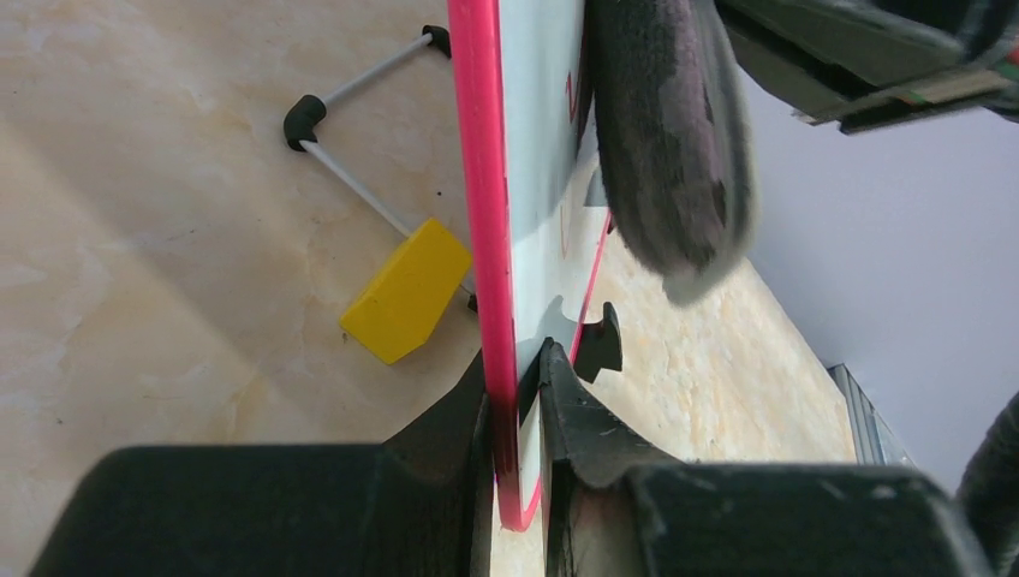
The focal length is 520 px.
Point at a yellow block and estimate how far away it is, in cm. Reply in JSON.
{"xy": [391, 319], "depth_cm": 18.2}
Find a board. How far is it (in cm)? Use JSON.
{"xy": [529, 141], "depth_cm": 9.3}
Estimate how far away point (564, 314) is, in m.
0.166
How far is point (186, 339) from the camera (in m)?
0.146
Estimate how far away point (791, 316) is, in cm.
66.8
